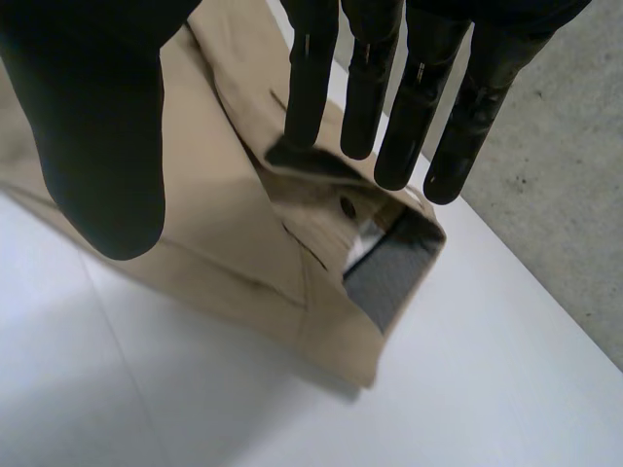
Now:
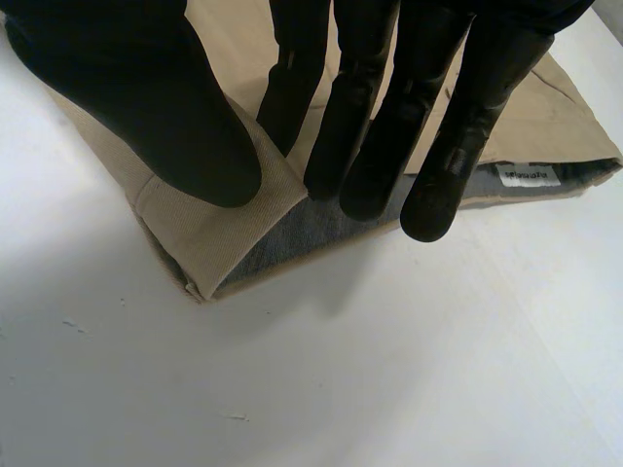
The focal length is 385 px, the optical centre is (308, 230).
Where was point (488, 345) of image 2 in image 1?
out of view
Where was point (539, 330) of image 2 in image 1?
out of view
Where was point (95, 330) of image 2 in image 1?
out of view
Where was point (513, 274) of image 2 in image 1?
out of view
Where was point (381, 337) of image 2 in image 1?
out of view
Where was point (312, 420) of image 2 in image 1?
out of view
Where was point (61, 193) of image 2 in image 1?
out of view
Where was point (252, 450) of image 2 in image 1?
out of view
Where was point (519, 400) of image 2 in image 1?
out of view
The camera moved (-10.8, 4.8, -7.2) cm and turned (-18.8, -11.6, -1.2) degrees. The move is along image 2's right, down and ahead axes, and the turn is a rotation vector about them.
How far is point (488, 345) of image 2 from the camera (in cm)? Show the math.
Same point in image 1: out of view, so can't triangulate
Depth ≈ 19.5 cm
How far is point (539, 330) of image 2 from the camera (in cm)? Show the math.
Same point in image 1: out of view, so can't triangulate
Depth ≈ 21.5 cm
